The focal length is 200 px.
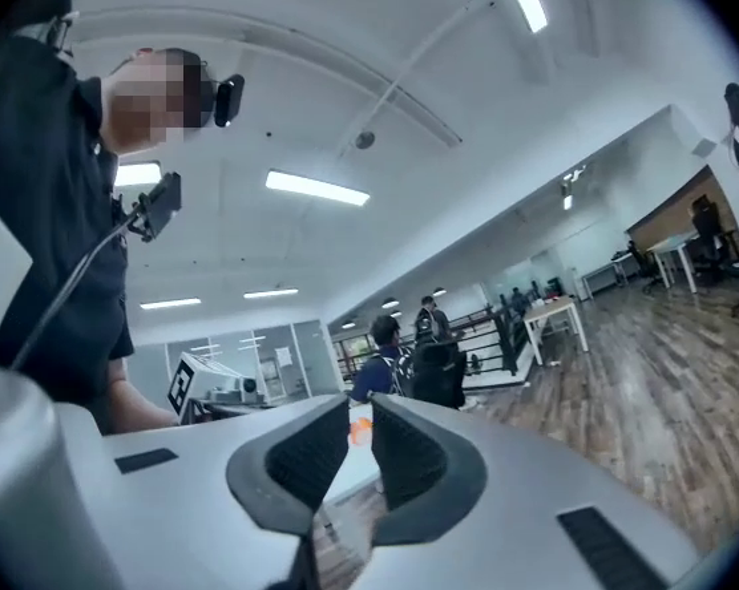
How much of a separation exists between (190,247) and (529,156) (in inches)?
218.71

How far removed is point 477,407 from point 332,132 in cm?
388.5

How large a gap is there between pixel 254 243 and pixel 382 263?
8.786 feet

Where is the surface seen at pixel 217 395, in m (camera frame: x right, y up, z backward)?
(-0.164, -0.110, -0.171)

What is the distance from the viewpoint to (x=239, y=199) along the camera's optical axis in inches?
100.86

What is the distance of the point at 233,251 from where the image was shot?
143.34 inches

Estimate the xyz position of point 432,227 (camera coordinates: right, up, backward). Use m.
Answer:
(1.018, 1.076, -3.056)

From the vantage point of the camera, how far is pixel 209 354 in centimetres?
382.4

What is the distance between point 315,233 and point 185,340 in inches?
155.90

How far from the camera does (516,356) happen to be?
2.673 m

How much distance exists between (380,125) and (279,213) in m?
2.160

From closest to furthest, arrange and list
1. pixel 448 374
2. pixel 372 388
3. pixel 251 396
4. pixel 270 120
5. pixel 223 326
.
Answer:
pixel 251 396, pixel 448 374, pixel 372 388, pixel 270 120, pixel 223 326

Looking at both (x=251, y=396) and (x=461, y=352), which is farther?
(x=461, y=352)

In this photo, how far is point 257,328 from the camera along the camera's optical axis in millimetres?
4696

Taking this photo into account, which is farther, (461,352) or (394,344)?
(394,344)

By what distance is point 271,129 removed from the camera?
5.812 feet

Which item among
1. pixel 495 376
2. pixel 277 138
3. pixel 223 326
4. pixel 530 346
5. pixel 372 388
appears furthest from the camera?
pixel 223 326

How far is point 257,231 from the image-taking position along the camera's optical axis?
3.396 meters

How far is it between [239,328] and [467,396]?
505.3cm

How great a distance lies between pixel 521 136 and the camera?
1.790 metres

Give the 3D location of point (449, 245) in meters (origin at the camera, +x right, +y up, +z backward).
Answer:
(1.213, 0.748, -2.860)

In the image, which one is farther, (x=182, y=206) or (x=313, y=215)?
(x=313, y=215)

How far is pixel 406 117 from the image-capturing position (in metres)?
1.949
